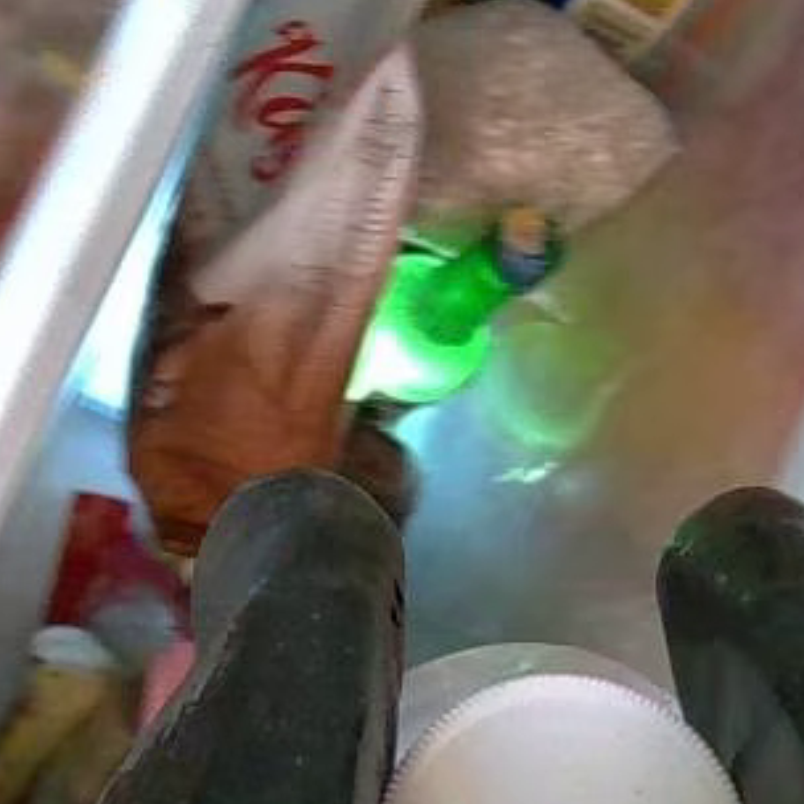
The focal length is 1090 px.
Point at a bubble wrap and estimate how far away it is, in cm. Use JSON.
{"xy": [540, 122], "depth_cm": 37.8}
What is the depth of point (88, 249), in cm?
17.0
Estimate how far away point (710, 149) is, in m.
0.356
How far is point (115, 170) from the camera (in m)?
0.168
